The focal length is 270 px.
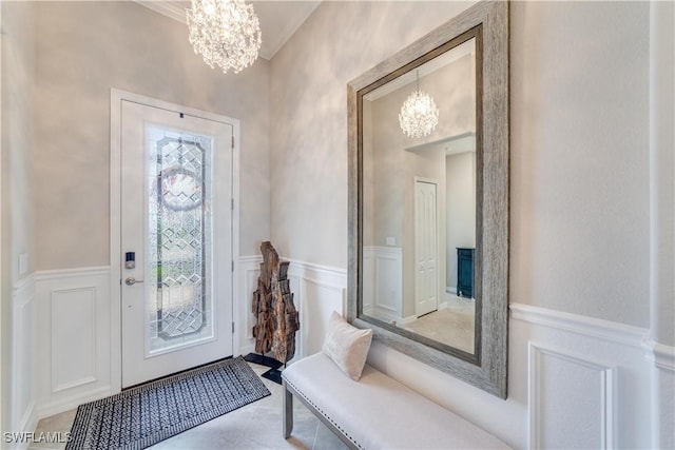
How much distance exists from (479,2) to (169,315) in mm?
3155

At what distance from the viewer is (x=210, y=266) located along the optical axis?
271cm

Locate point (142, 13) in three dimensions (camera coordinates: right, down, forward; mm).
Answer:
(-1702, -1854, 2393)

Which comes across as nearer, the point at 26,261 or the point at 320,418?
the point at 320,418

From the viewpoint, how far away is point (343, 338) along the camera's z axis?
1.78 metres

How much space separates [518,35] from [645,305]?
1152 millimetres

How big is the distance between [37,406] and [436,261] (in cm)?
288

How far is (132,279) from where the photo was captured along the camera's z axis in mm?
2303

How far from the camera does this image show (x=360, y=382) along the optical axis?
1605 mm

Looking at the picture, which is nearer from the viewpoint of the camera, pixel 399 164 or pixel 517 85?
pixel 517 85

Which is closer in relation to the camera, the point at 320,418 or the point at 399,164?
the point at 320,418

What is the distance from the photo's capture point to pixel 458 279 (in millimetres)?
1470

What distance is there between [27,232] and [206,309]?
4.60 ft

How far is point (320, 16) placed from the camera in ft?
7.79

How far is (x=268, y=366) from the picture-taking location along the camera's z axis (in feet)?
8.83

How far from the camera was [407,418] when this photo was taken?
1.30m

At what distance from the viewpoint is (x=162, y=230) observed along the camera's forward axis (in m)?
2.46

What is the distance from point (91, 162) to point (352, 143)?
2067mm

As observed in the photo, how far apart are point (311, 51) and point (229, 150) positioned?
124 centimetres

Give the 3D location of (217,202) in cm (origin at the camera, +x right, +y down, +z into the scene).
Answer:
(-120, -22, 273)

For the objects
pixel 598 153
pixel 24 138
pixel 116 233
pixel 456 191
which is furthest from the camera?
pixel 116 233

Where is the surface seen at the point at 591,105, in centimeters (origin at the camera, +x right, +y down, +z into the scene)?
(95, -44, 102)

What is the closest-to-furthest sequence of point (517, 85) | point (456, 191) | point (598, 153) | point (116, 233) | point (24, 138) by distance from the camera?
point (598, 153) → point (517, 85) → point (456, 191) → point (24, 138) → point (116, 233)
